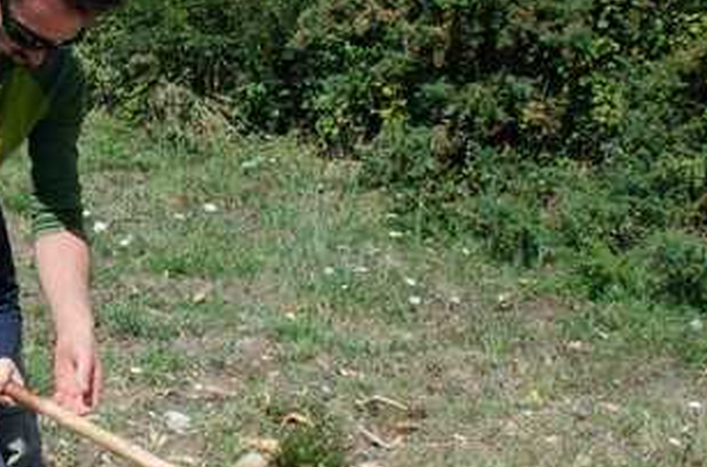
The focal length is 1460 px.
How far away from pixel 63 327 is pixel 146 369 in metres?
1.92

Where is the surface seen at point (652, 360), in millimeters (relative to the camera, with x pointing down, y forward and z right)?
(488, 5736, 1141)

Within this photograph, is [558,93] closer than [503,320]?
No

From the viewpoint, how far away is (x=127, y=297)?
19.1 feet

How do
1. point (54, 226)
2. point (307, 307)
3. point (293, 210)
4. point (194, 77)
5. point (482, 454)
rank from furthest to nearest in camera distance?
point (194, 77)
point (293, 210)
point (307, 307)
point (482, 454)
point (54, 226)

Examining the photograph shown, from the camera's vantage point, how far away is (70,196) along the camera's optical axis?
3.45 meters

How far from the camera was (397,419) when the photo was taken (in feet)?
16.4

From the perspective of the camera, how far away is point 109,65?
8.32 metres

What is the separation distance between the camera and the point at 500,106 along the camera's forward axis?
722cm

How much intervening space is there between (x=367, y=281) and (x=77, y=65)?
9.49 feet

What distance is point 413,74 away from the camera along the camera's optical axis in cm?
751

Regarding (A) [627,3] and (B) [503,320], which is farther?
(A) [627,3]

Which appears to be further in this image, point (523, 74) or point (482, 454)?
point (523, 74)

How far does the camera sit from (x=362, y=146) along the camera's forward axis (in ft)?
24.8

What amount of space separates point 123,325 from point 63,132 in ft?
7.19

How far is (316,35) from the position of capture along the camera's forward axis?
7.75 meters

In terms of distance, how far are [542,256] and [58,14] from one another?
3931 mm

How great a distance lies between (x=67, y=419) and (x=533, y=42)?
4.79m

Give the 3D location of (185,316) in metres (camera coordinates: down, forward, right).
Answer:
(0.32, 5.65, -0.65)

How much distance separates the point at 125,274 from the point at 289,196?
4.23ft

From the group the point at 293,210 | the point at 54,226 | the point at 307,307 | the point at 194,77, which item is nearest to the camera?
the point at 54,226

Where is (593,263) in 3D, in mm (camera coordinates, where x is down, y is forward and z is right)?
(129, 6336, 1009)

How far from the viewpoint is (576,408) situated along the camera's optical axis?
5.21m
